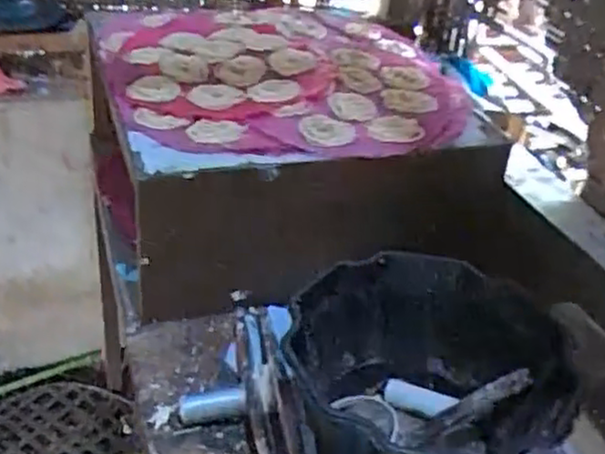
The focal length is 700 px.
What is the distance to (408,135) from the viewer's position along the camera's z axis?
0.980 m

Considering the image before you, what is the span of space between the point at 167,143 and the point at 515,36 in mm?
993

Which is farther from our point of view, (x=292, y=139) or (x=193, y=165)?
(x=292, y=139)

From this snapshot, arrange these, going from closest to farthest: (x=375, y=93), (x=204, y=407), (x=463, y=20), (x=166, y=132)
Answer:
(x=204, y=407) < (x=166, y=132) < (x=375, y=93) < (x=463, y=20)

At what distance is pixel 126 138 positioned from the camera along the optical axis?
89.9 cm

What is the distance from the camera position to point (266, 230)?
936mm

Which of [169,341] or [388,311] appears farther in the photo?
[169,341]

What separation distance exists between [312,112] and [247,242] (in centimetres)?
20.3

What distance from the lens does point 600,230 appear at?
3.682 ft

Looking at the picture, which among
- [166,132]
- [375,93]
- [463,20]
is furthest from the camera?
[463,20]

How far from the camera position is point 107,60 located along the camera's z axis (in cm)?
108.7

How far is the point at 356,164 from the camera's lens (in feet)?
3.060

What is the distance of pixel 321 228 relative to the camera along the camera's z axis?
0.927 m

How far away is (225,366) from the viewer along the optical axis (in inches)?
35.85

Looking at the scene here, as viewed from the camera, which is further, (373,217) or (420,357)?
(373,217)

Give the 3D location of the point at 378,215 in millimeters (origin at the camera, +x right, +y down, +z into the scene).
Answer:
(101, -15, 937)

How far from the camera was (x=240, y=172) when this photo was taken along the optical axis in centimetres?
88.0

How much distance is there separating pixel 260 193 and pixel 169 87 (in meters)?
0.237

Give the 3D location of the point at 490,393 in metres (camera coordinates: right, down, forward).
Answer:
(0.197, 0.175, 0.749)

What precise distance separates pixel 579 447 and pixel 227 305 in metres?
0.487

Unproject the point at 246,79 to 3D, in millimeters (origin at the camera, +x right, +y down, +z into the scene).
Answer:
(-84, -219, 1043)

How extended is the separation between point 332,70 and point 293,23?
220 millimetres

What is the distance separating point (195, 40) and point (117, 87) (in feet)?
0.658
